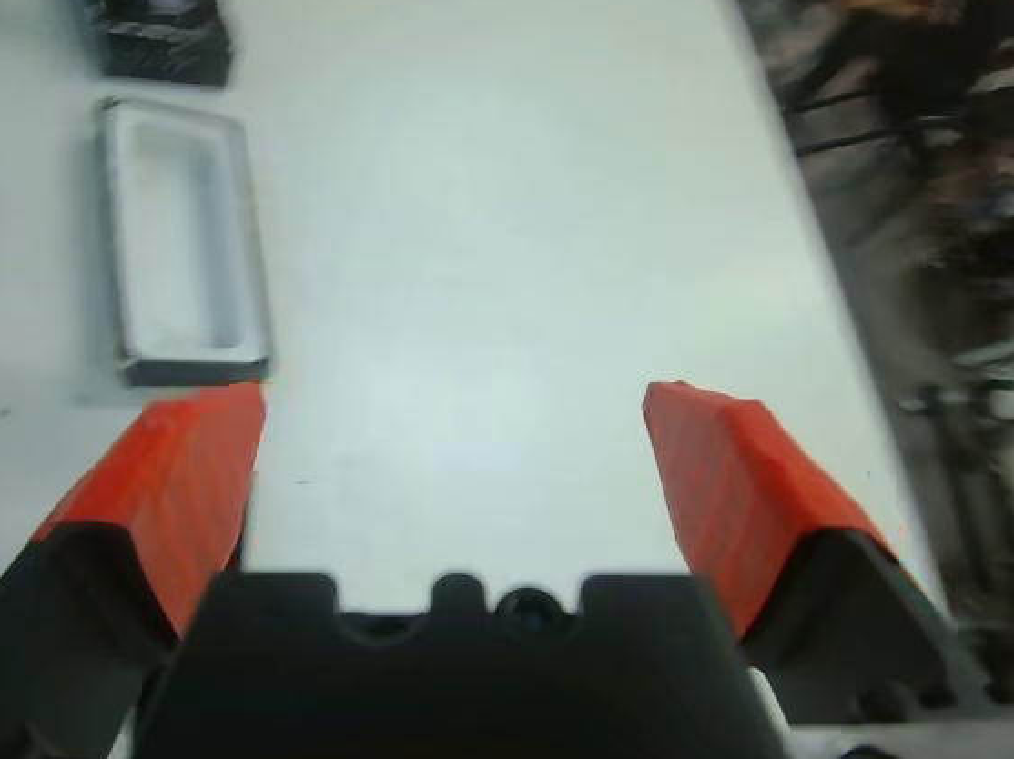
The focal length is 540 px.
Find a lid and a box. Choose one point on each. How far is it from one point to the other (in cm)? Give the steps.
Lid: at (157, 20), depth ≈ 20.7 cm
Box: at (182, 241), depth ≈ 20.7 cm
Offset across the image ≈ 8.7 cm
Depth offset = 20.7 - 20.7 = 0.0 cm
Distance = sqrt(offset across the image^2 + depth offset^2) = sqrt(8.7^2 + 0.0^2) = 8.7 cm
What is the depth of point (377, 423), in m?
0.241
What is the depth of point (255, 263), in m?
0.208
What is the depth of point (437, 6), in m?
0.346
